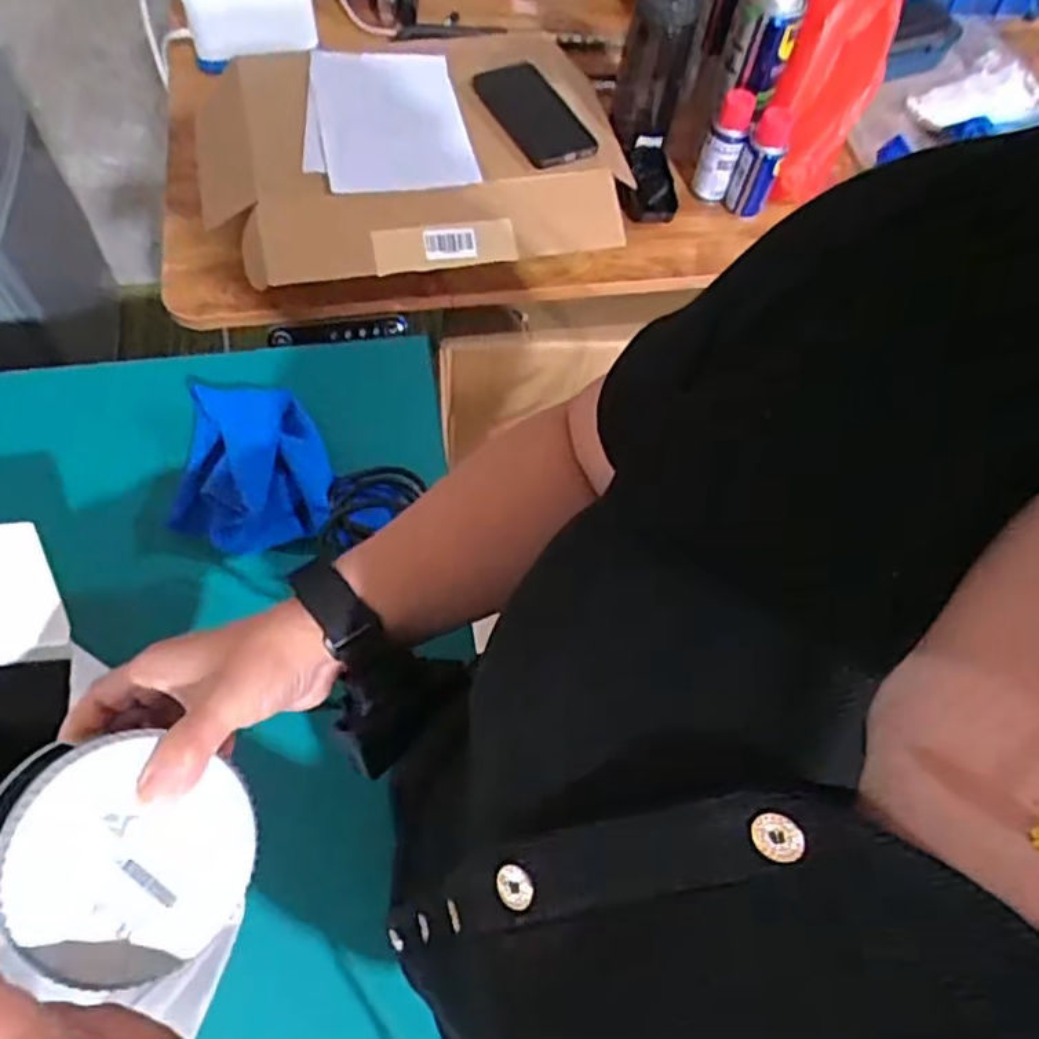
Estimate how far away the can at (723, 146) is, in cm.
88.7
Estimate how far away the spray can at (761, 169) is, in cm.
87.9
